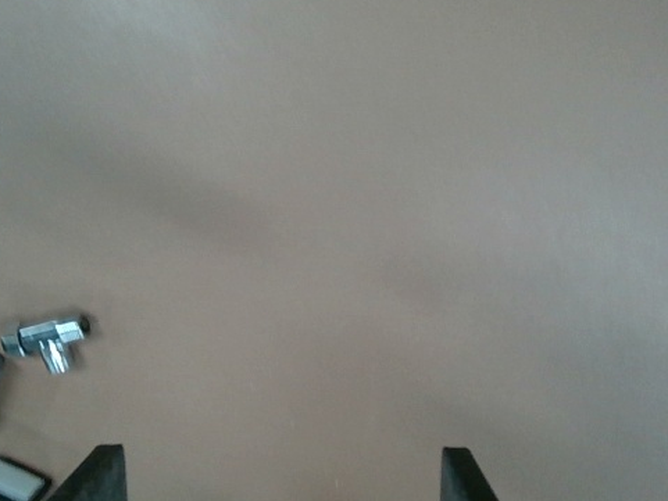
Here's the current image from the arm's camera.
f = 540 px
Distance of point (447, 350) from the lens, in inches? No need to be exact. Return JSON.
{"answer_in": 15}

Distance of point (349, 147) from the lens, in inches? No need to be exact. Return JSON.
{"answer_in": 14}

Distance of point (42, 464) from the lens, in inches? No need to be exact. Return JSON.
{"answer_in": 16}

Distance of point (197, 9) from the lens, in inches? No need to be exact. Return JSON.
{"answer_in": 14}

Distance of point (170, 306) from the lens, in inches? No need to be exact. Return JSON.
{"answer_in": 15}

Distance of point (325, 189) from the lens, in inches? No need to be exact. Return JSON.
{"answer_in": 14}

